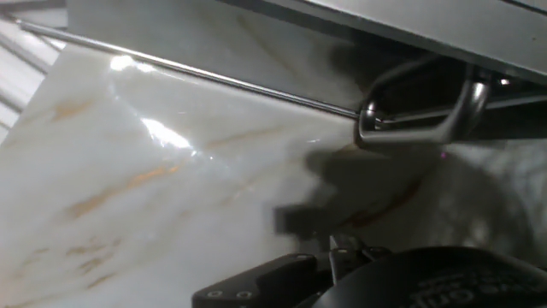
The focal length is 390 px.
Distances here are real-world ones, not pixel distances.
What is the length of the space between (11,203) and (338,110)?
344 millimetres

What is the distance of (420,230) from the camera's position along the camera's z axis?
17.38 inches

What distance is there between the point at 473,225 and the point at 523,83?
0.990 feet

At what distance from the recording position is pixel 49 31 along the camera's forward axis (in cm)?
38.3

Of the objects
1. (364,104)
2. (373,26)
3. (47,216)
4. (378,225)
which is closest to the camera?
(373,26)

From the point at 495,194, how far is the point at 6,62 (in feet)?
1.779

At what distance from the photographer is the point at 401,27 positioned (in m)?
0.151

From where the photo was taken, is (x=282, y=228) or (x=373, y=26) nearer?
(x=373, y=26)

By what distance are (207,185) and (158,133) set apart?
73 millimetres

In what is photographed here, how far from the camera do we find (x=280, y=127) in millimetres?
416

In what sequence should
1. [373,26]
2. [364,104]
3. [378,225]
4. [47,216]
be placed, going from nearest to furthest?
[373,26], [364,104], [47,216], [378,225]

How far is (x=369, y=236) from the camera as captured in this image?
0.433 meters

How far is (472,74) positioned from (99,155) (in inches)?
13.50

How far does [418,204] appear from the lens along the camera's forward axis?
17.33 inches

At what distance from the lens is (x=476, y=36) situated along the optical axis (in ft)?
0.507

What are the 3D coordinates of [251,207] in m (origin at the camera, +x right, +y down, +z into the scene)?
(-0.029, 0.056, 0.414)

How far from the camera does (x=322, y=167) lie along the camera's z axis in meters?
0.423

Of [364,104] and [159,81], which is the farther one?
[159,81]

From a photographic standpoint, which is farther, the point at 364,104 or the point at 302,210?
the point at 302,210

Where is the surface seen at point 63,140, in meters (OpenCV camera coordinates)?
(-0.214, -0.015, 0.387)

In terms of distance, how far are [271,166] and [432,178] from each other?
185 mm

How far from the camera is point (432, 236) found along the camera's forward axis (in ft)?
1.456

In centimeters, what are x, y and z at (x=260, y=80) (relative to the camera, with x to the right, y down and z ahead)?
(-2.0, -8.0, 41.1)
